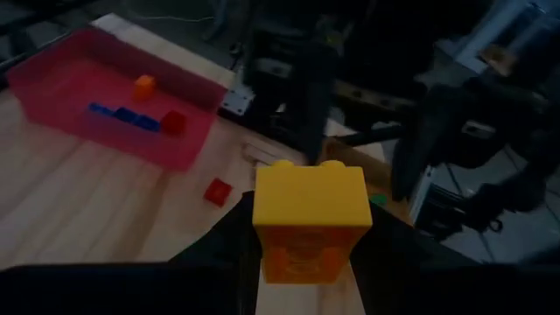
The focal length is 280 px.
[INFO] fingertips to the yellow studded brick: 0.04m
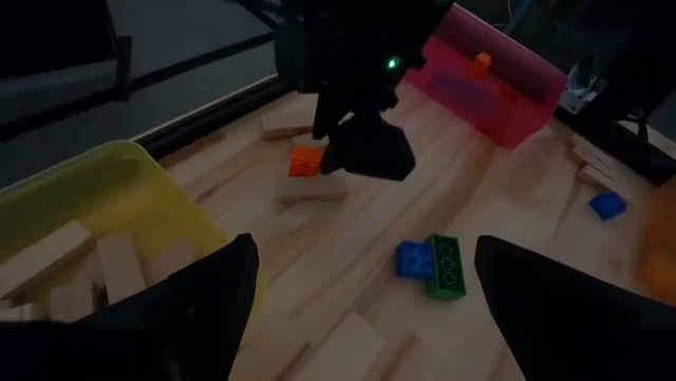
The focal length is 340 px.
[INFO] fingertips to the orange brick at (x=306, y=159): 0.27m
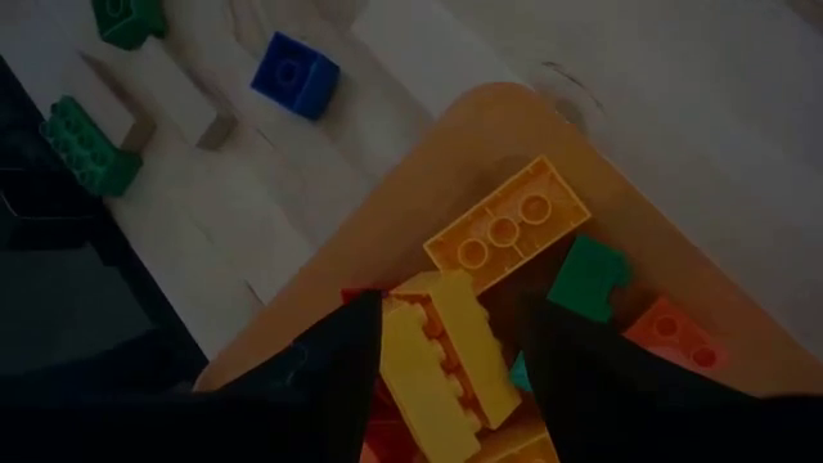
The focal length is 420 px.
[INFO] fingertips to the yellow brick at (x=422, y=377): 0.06m
